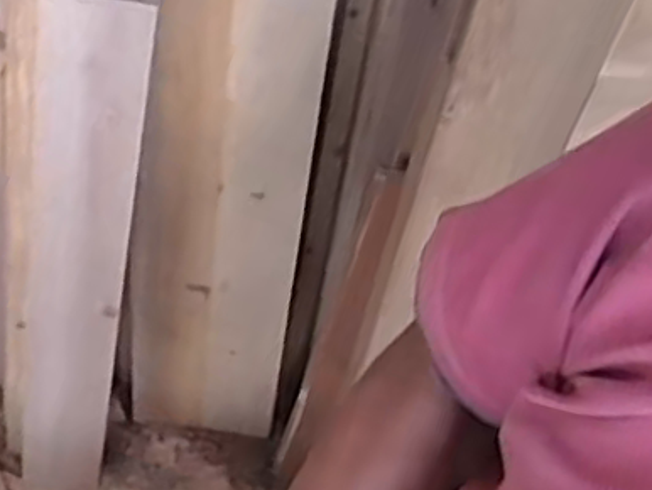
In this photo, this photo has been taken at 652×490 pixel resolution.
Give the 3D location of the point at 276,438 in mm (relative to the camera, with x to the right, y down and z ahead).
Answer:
(-74, 277, 1452)

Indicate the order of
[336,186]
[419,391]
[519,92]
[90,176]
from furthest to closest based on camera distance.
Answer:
[336,186], [90,176], [519,92], [419,391]

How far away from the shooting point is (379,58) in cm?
103.2

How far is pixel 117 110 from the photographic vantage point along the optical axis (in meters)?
0.935

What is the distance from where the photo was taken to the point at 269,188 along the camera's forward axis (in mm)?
1116

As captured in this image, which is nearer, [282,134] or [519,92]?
[519,92]

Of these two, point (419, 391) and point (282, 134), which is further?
point (282, 134)

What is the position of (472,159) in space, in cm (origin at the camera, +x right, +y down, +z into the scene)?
(11.0, -6.6, 76.4)

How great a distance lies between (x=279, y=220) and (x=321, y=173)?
0.289 ft

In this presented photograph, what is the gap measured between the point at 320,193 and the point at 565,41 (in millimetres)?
541

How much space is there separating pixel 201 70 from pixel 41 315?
0.362 m

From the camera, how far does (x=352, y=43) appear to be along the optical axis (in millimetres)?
1032

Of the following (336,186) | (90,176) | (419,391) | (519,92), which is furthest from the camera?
(336,186)

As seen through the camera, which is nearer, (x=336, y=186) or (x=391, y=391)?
(x=391, y=391)

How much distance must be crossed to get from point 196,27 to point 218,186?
0.708 feet

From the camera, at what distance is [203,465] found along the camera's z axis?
1.404 meters

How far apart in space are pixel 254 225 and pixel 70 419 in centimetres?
34.7

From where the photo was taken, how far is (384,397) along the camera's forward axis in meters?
0.496

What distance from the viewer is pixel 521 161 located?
76.1 cm

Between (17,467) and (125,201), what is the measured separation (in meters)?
0.527

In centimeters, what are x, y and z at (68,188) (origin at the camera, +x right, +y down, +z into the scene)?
(-26.9, -5.9, 101.1)

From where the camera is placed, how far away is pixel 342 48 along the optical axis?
3.425ft

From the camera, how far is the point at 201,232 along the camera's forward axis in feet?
3.770
